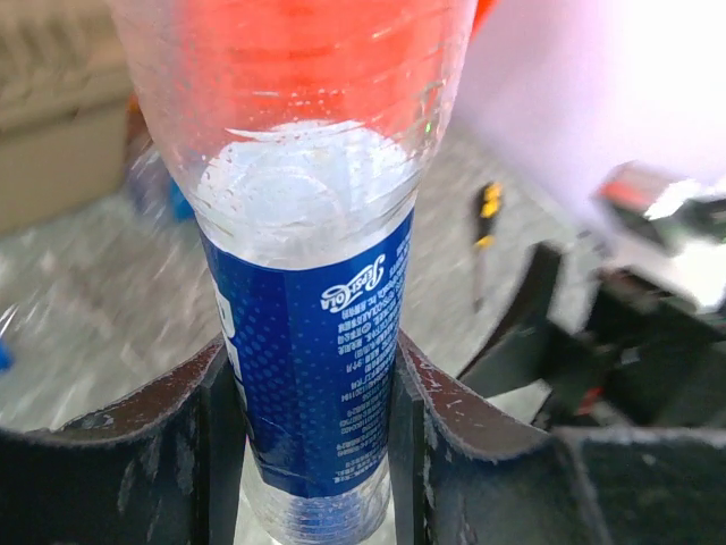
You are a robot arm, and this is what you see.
Behind point (272, 302), at a greater camera distance, sits point (279, 513), by 0.044 metres.
The estimated depth of point (624, 119) from the camera is 0.687 metres.
The distance between the camera and point (591, 271) comes out to 0.711 metres.
